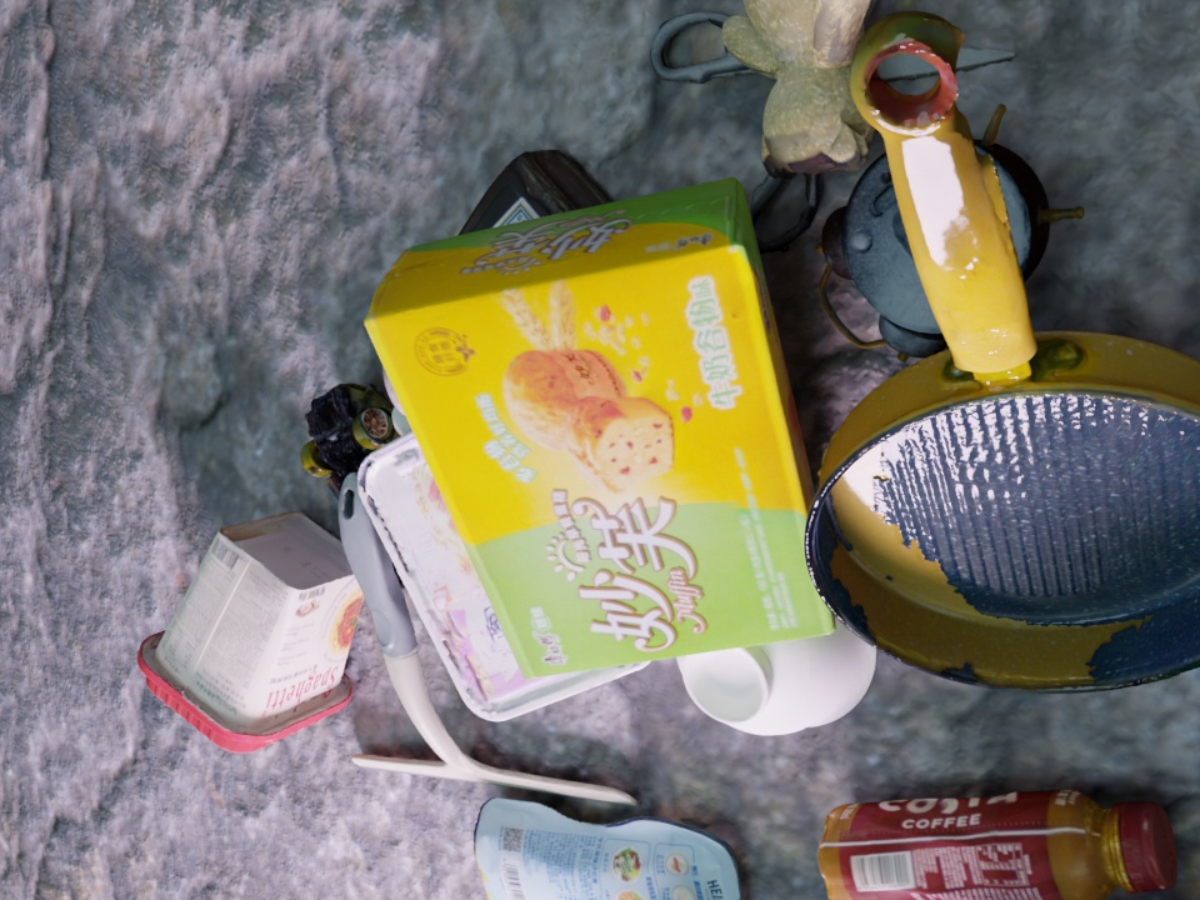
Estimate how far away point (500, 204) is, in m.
0.620
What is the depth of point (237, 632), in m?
0.712
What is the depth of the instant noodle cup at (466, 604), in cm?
66.0
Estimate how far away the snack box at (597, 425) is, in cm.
52.0
